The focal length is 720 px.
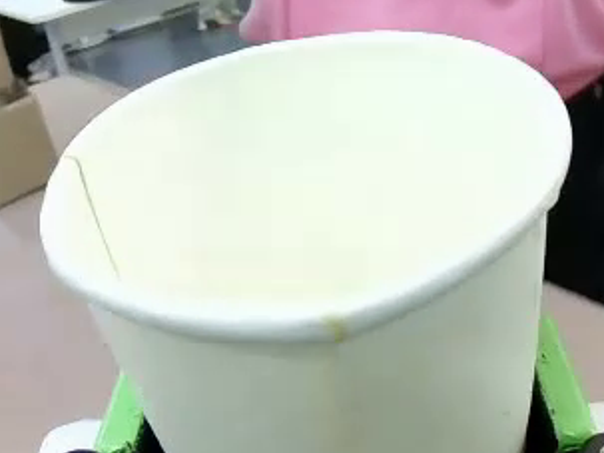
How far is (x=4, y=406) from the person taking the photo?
41.7 cm

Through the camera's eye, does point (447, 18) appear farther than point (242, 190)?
Yes

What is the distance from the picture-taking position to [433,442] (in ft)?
0.283

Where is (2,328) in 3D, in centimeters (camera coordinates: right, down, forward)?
(-21.5, 7.6, 49.1)

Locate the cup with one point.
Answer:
[323, 310]

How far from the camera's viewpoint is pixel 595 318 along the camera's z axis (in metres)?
0.393

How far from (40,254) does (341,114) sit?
50.3 cm

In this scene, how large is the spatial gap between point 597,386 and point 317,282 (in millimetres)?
263

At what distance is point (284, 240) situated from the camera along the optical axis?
0.140 m

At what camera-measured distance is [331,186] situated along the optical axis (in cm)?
13.7

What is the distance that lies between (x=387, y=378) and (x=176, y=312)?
2.3 centimetres

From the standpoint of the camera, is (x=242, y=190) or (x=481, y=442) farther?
(x=242, y=190)

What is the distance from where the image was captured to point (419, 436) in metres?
0.084

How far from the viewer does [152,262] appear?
0.399ft

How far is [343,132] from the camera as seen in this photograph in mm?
133

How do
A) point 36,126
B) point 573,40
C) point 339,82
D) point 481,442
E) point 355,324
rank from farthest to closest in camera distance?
point 36,126 > point 573,40 > point 339,82 > point 481,442 > point 355,324

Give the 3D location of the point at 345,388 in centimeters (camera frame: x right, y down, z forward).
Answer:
(0.5, 1.7, 7.6)

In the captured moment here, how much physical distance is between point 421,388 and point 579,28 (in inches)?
18.42
